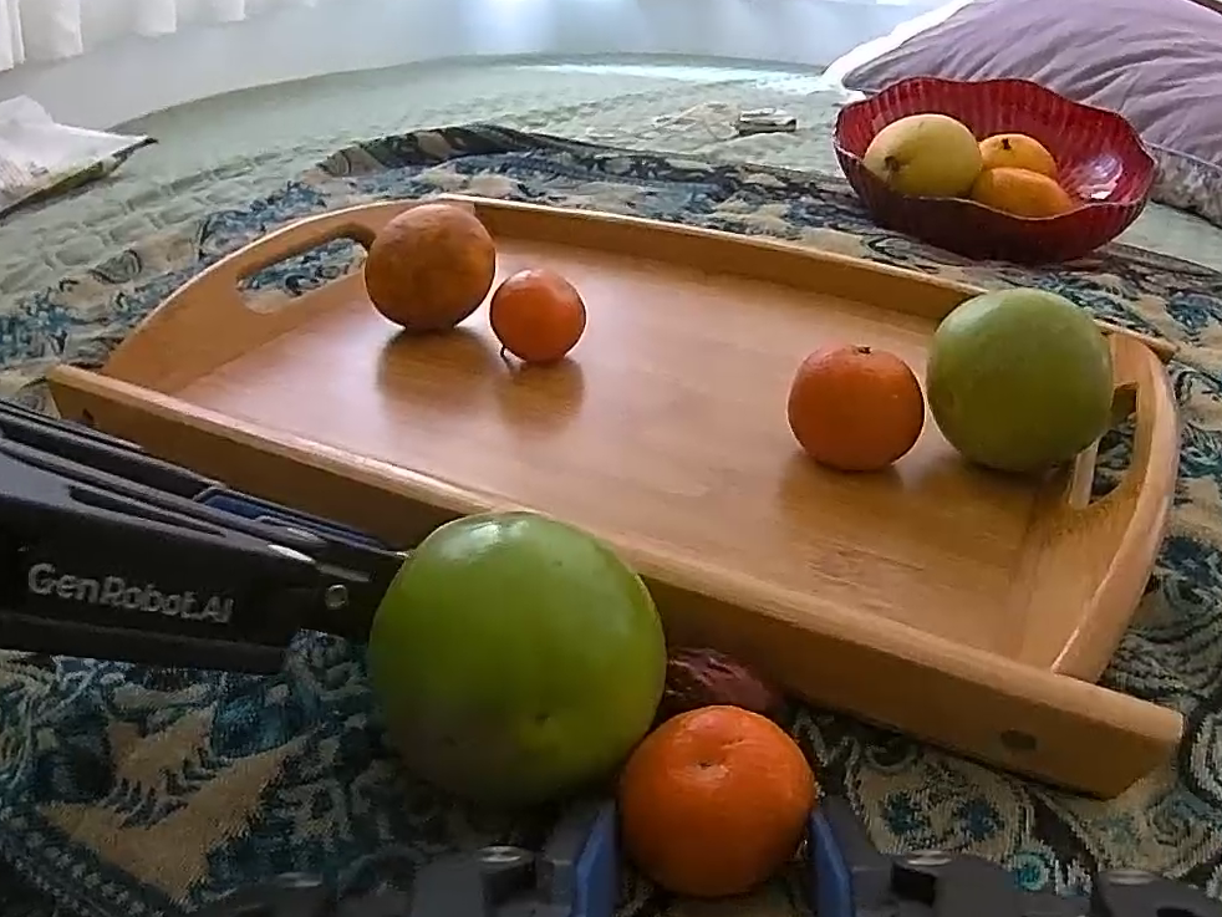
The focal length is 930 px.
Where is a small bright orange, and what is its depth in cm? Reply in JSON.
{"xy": [714, 796], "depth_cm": 14.1}
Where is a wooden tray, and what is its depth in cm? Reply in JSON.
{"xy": [943, 600], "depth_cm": 23.1}
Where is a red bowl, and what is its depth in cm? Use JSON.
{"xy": [1101, 157], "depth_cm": 55.6}
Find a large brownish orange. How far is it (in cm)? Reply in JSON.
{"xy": [431, 263], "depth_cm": 32.2}
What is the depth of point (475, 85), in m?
1.21
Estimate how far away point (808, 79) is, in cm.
136.4
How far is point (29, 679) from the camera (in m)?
0.19
